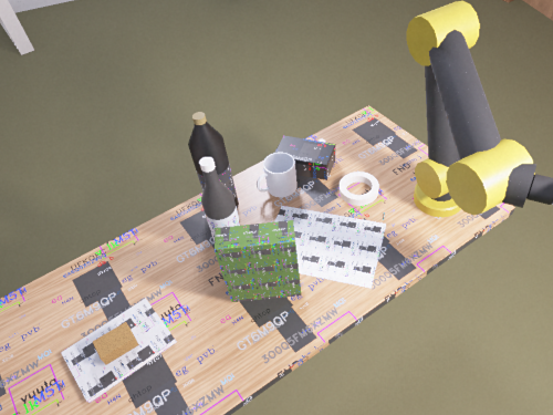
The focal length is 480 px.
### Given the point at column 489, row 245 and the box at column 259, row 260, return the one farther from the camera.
The point at column 489, row 245

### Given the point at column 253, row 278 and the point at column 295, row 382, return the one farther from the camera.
The point at column 295, row 382

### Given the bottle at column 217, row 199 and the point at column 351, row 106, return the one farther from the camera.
The point at column 351, row 106

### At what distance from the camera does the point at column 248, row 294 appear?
Around 114cm

